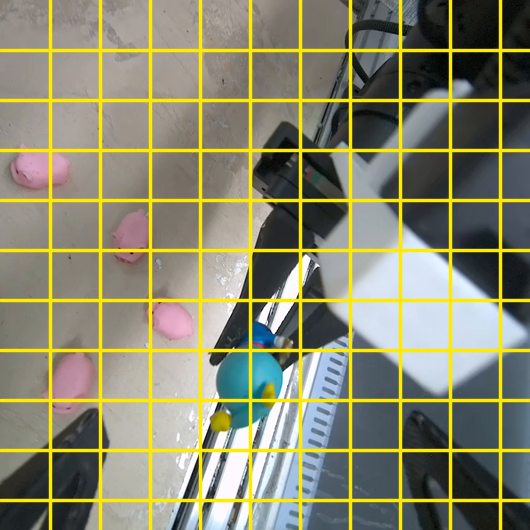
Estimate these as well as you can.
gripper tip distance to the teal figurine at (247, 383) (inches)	1.0
